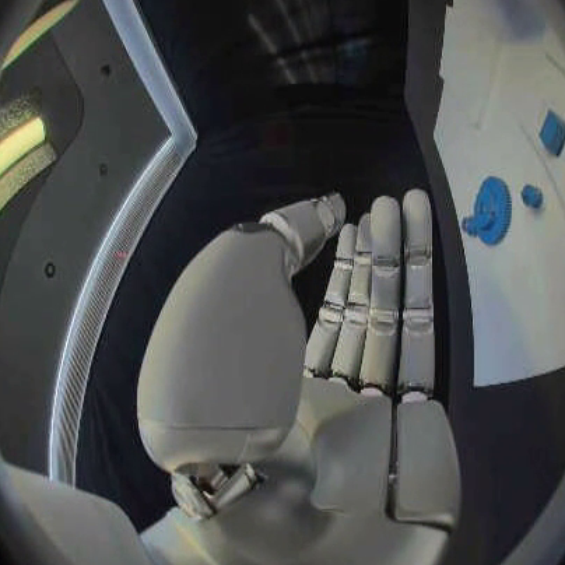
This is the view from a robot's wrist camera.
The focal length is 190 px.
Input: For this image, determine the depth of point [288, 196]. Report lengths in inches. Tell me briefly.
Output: Depth: 29.8 inches.
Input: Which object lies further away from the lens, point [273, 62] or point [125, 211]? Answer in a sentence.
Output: Point [125, 211] lies farther out.
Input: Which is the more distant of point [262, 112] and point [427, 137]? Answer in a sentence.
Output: The farther one is point [262, 112].
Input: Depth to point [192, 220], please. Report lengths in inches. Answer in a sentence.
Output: It's about 38.0 inches away.
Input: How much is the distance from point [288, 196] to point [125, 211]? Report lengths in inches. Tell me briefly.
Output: About 47.9 inches, straight-line.
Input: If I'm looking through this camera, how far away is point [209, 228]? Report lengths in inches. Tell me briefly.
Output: 34.8 inches.
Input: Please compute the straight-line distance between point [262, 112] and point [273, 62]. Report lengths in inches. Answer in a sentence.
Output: It comes to 11.5 inches.
